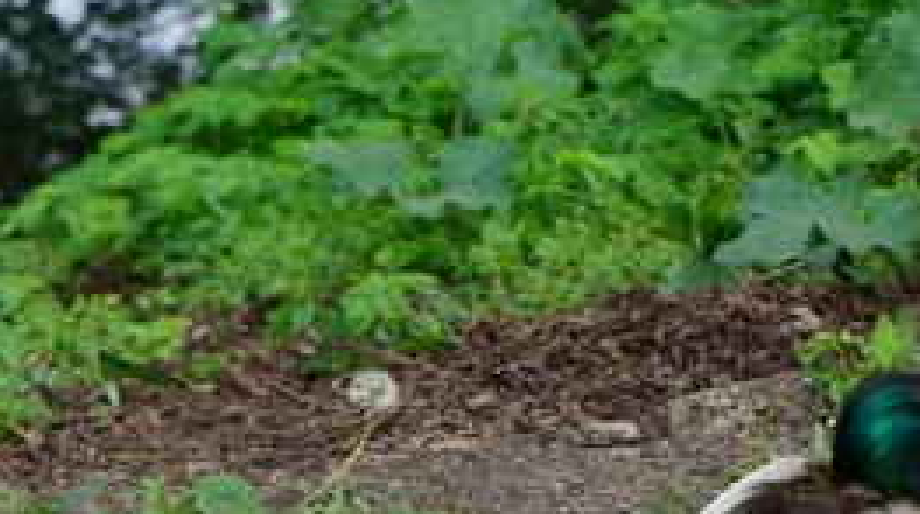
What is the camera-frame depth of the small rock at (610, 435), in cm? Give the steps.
Edges: (576, 433), (642, 433)
Real span parallel to the image plane ≈ 13.2 cm
Span in the image = 642 − 576 = 66 px
Focal length ≈ 2710 px
Distance from the camera = focal length × real span ÷ span in the image = 2710 × 13.2 ÷ 66 = 542.0 cm
